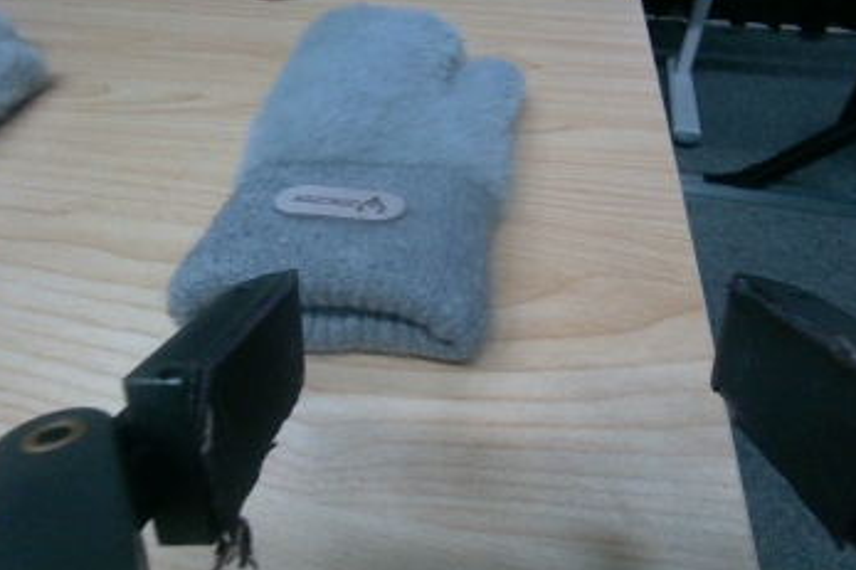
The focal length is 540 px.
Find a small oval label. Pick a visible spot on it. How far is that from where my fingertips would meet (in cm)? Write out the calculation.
Where the fingertips would meet: pixel (497, 319), depth: about 11.2 cm
Small oval label: pixel (341, 203), depth: about 15.3 cm
Ahead = object depth - fingertip depth = 15.3 - 11.2 = 4.1 cm
Right of the fingertips: about -4.1 cm
Down from the fingertips: about -3.0 cm
Total distance = sqrt(ahead^2 + right^2 + down^2) = sqrt(4.1^2 + (-4.1)^2 + (-3.0)^2) = 6.5 cm
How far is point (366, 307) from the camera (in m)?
0.140
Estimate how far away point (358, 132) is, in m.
0.186
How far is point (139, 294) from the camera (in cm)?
16.9
